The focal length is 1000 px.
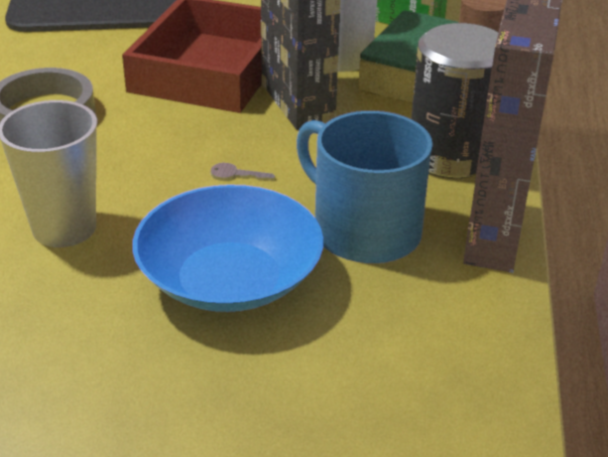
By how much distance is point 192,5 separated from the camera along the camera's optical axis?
1.03 meters

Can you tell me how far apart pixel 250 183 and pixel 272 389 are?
9.27 inches

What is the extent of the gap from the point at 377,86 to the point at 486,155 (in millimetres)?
274

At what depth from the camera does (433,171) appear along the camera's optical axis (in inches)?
33.05

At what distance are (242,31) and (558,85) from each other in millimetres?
1838

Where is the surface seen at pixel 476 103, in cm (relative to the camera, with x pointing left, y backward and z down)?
(-13.7, -79.6, -9.9)

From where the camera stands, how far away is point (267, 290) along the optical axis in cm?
71.8

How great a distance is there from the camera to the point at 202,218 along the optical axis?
76.3cm

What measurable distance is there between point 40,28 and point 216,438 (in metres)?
0.59

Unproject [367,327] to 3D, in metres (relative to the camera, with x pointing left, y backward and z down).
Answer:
(-0.044, -0.696, 0.069)

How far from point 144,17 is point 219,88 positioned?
0.647 feet

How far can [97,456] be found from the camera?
600mm

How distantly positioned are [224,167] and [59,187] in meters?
0.17

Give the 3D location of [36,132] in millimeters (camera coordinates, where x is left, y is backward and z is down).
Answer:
(205, -756, -73)

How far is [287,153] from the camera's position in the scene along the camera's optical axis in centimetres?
87.0

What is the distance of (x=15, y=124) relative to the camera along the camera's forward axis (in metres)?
0.74

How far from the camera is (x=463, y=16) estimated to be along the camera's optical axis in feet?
3.02

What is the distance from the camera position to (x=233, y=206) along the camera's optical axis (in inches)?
30.21
